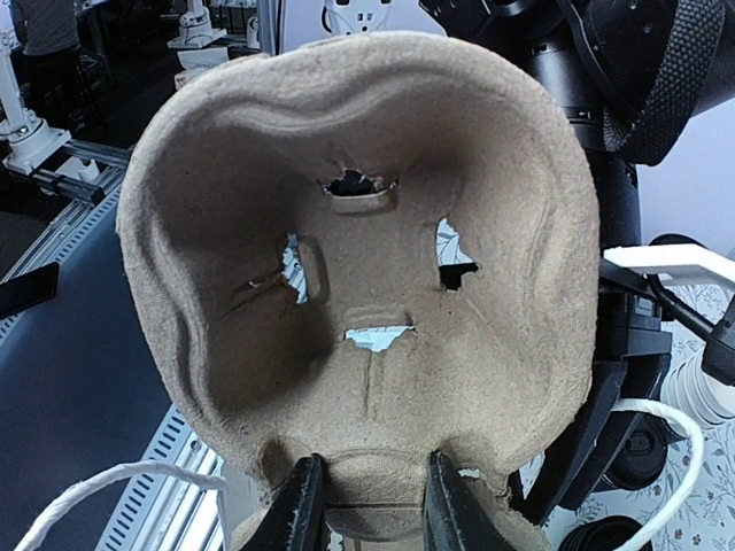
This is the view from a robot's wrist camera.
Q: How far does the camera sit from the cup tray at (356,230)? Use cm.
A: 11 centimetres
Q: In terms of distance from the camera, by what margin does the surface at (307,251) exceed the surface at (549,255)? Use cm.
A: 4 centimetres
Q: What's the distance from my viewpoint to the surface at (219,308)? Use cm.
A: 9 centimetres
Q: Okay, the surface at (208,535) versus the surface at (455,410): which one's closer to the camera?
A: The surface at (455,410)
